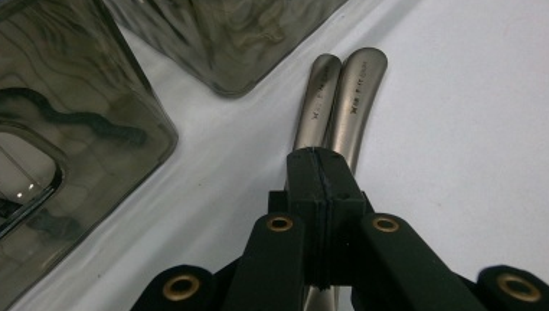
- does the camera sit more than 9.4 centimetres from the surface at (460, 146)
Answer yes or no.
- Yes.
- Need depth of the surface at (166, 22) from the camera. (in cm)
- About 12.2 centimetres.
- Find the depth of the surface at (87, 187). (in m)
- About 0.101 metres.
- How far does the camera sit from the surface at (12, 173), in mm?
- About 78 millimetres.
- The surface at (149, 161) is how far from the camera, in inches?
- About 4.7 inches.
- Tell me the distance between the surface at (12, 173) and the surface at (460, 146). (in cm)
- About 14.9 centimetres.
